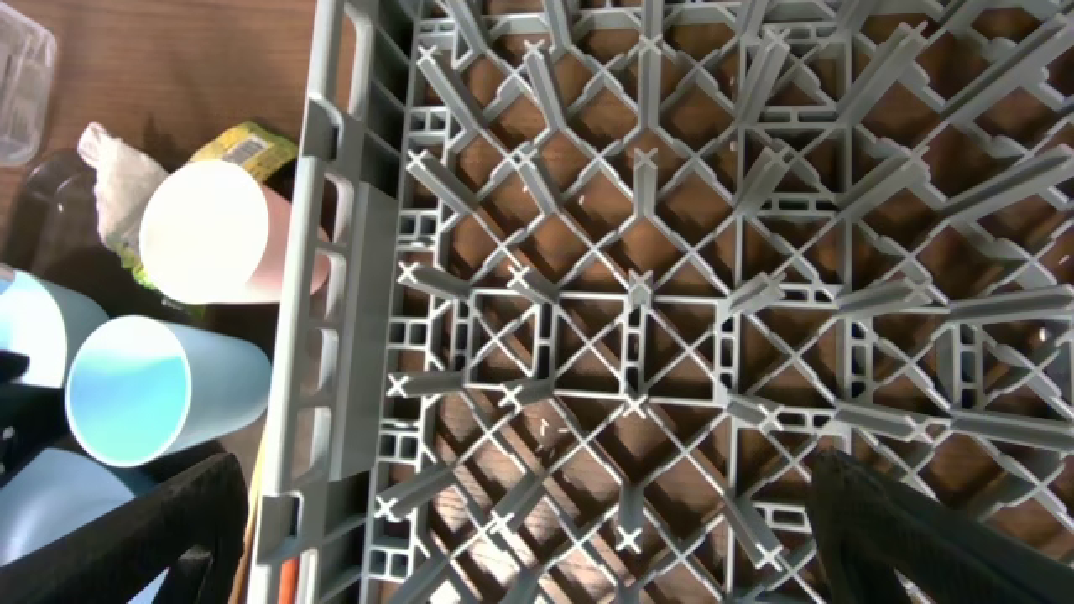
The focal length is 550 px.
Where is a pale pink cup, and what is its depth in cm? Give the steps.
Position in the image: (218, 217)
Edge pixels: (205, 303), (222, 161)
Apparent span = √((222 - 205)² + (303 - 161)²) = 143 px
Physical span ≈ 7.5 cm
Distance = focal length × physical span / apparent span = 550 × 7.5 / 143 = 28.8 cm
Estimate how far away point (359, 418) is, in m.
0.30
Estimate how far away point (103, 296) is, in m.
0.39
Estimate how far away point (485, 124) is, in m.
0.34
